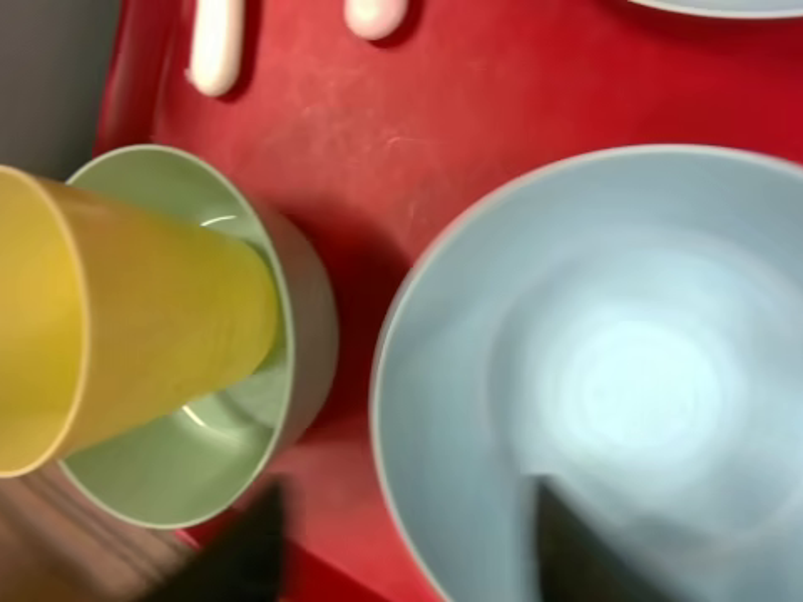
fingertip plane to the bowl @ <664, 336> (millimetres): 59
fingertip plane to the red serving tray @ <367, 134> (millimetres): 121
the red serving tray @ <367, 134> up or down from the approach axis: up
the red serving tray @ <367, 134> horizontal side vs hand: left
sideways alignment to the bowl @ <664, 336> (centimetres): 7.0 right
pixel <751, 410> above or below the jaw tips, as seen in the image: above
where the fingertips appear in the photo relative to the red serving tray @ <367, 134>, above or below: below
